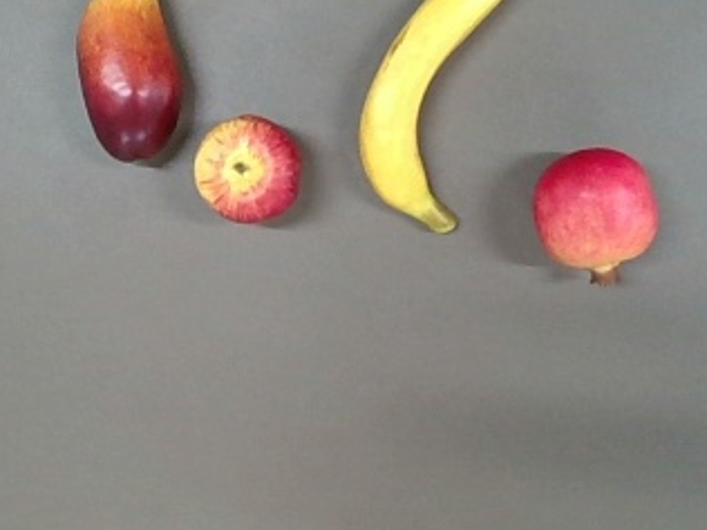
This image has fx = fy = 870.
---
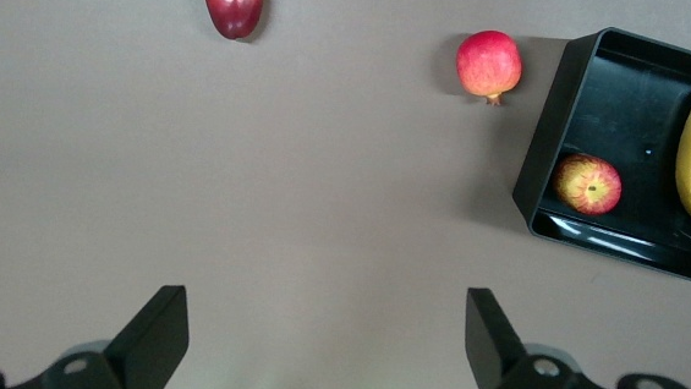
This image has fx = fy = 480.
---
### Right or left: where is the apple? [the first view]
left

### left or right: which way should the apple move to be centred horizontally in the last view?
left

